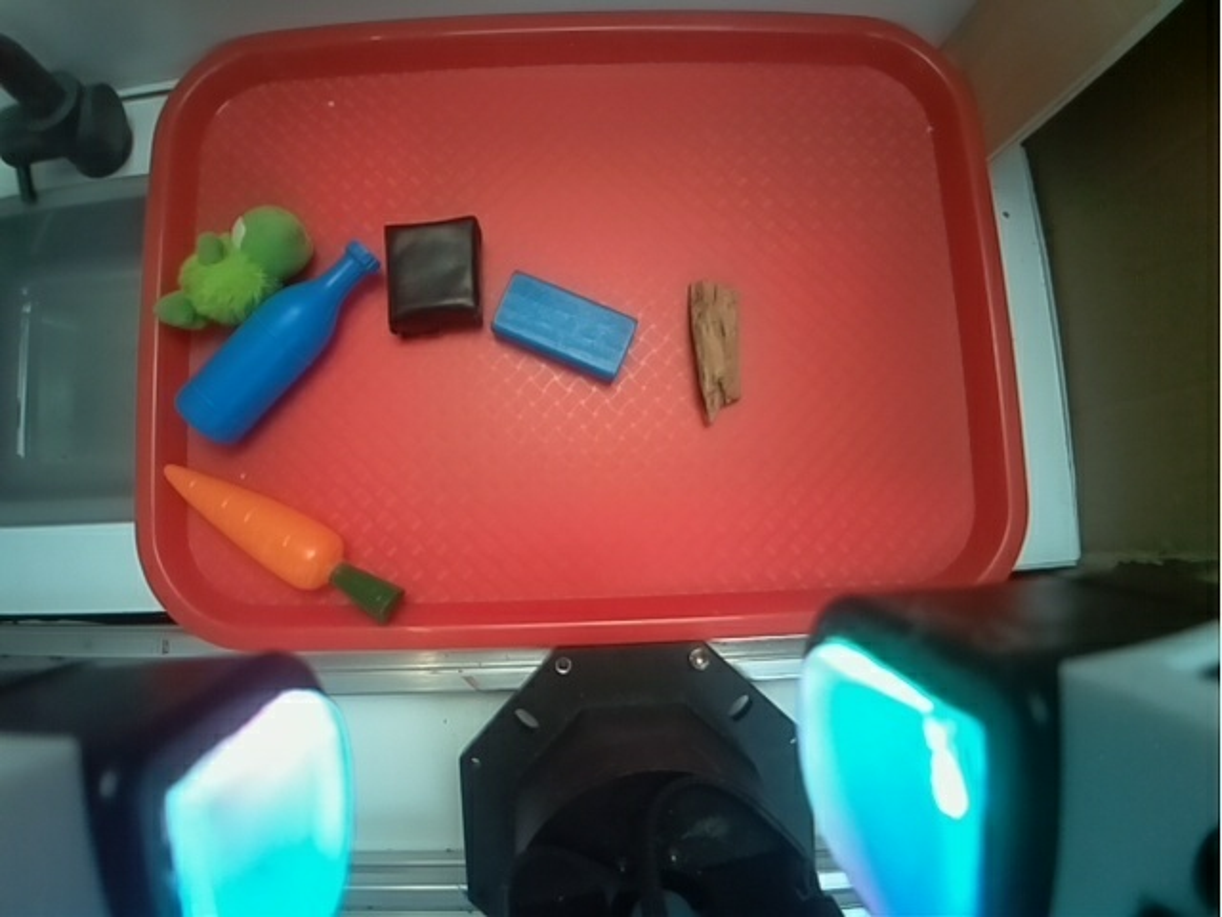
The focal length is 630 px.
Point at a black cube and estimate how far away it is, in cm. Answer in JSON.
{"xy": [432, 274], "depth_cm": 27.8}
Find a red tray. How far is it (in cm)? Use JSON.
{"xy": [573, 554], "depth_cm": 28.8}
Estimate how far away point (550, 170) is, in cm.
30.5
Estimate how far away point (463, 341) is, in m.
0.298
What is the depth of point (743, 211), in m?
0.304
